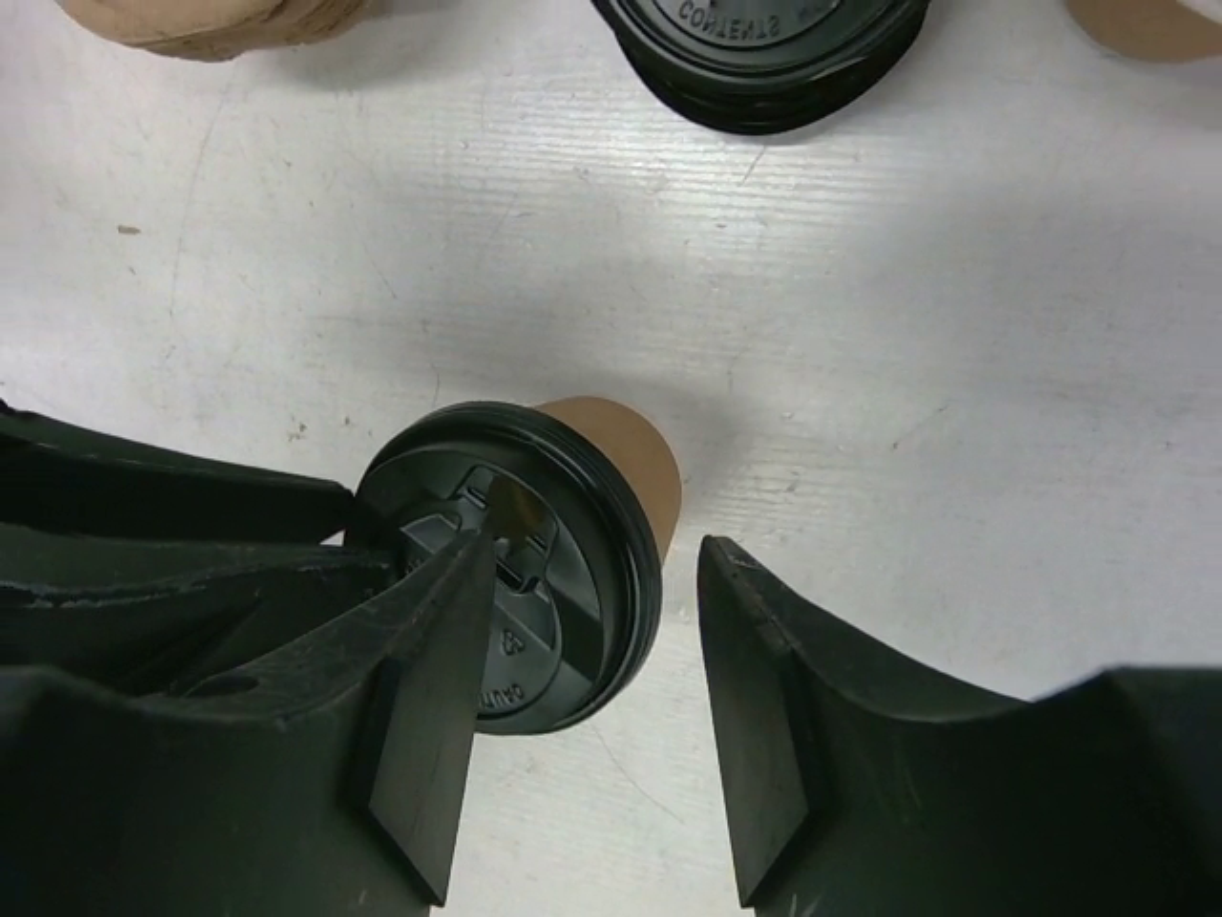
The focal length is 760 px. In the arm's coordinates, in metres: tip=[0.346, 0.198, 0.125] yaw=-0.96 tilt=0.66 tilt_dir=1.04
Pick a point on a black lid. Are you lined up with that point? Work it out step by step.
Black lid: pixel (579, 568)
Where the gripper would land if lowered straight down: (635, 501)
Offset right in the picture ≈ -0.011 m
Offset up in the picture ≈ -0.013 m
Picture right, in the arm's axes = (cos(yaw), sin(yaw)) = (cos(-0.96), sin(-0.96)) = (0.574, -0.819)
Picture up, in the arm's axes = (-sin(yaw), cos(yaw)) = (0.819, 0.574)
Move = offset right × picture right + offset up × picture up = -0.011 × (0.574, -0.819) + (-0.013) × (0.819, 0.574) = (-0.017, 0.002) m
New position = tip + move = (0.346, 0.198) + (-0.017, 0.002) = (0.329, 0.200) m
Length of the move = √((-0.017)² + 0.002²) = 0.017 m
Lined up (within 0.02 m)? 0.017 < 0.02, so yes
